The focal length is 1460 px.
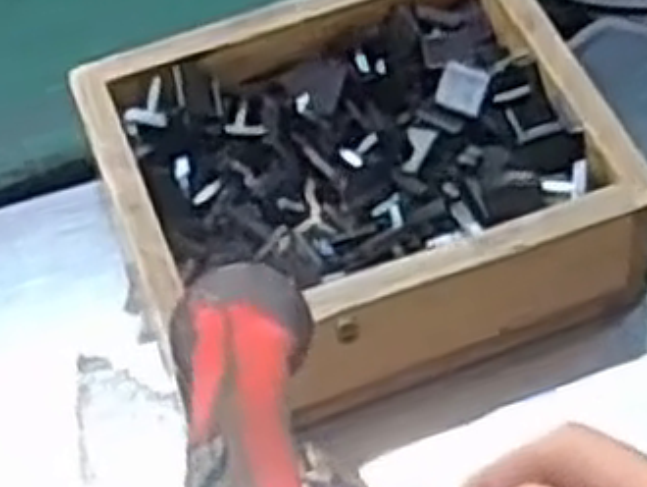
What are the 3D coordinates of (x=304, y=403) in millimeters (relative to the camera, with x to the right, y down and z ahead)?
(-6, 53, 490)

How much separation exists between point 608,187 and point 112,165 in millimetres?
178

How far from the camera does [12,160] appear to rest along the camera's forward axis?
0.65 m

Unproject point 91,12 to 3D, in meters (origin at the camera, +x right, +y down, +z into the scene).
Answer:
(-0.110, -0.109, 0.688)

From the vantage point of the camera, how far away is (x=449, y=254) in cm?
50.0

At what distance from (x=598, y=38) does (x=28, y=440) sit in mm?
285

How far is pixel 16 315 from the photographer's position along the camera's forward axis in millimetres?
570

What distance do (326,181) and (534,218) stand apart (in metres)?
0.09

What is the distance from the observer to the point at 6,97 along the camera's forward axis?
67.0 centimetres

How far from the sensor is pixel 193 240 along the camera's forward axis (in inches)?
21.59

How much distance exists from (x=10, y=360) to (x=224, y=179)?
10.5 centimetres

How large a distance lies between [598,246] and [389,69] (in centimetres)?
11.4

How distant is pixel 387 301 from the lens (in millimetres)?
496

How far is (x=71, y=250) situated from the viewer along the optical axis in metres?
0.59

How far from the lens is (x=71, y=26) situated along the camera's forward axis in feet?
2.25

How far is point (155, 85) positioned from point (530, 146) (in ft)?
0.47

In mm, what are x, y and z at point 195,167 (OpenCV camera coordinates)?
(-49, -29, 559)

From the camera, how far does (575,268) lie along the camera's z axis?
51.8cm
